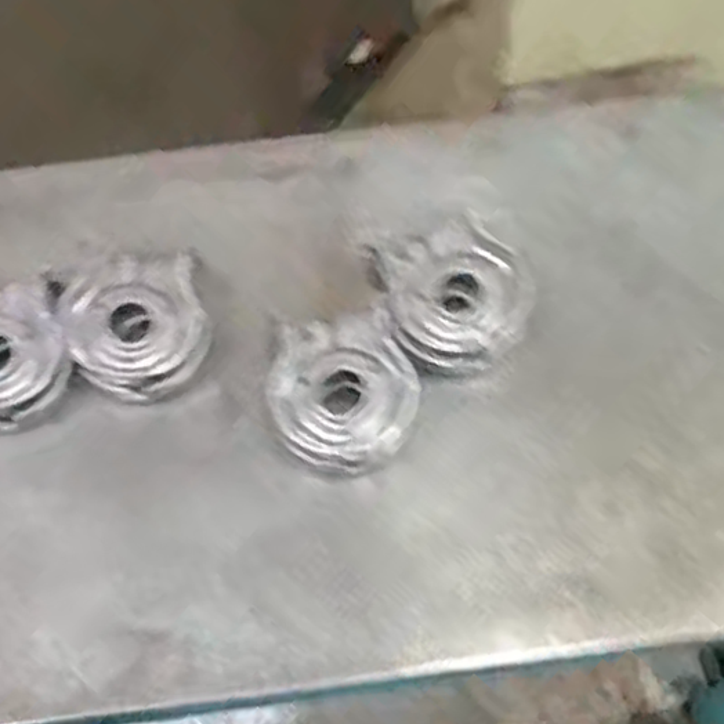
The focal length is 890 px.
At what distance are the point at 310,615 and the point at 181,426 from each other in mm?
183

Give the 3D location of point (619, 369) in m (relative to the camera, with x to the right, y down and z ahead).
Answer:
(0.203, 0.010, 0.705)

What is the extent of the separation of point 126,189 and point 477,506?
16.57 inches

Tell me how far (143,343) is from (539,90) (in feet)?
1.49

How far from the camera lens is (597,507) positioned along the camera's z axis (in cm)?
65.9

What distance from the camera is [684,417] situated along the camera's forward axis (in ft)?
2.26

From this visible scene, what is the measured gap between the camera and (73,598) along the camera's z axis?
0.63 m

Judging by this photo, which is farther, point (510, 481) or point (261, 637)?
point (510, 481)

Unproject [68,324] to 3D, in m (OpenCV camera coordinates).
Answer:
(-0.233, -0.027, 0.705)

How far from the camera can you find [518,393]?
69.2cm

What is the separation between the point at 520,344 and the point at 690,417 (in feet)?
0.47

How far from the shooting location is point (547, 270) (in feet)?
2.42

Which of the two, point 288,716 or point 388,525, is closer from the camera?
point 388,525

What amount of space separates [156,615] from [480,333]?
0.33 meters

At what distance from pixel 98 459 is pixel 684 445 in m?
0.45

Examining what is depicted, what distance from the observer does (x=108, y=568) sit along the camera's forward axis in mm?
641

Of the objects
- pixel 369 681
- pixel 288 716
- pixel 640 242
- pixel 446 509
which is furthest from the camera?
pixel 288 716

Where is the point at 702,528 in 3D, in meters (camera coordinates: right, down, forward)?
(0.249, 0.125, 0.643)

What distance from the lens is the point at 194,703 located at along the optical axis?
1.885ft

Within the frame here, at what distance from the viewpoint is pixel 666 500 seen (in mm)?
657

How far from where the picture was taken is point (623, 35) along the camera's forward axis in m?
0.95

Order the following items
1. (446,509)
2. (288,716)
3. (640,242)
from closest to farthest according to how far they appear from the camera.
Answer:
(446,509)
(640,242)
(288,716)
